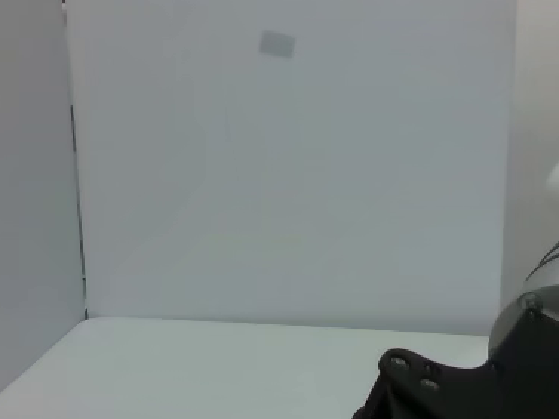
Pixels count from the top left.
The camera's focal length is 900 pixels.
<question>What's the distance to the spot at pixel (x=531, y=76) from the camera position (mm)? No need to be exact.</question>
<answer>1173mm.</answer>
<question>camera to the spot at pixel (x=294, y=39) distance pls
Give it in mm. No need to be exact.</question>
<answer>821mm.</answer>
<question>distance camera the spot at pixel (x=8, y=373)
Give it in mm. No need to be exact.</question>
<answer>725mm.</answer>
<question>Guess how far the spot at pixel (x=412, y=335) is from the lens. Give it in mm. No need to be exact.</question>
<answer>834mm.</answer>
<question>How far does the spot at pixel (x=412, y=335) sit from the spot at pixel (x=494, y=25) (mm)? No need to be exact.</question>
<answer>278mm.</answer>
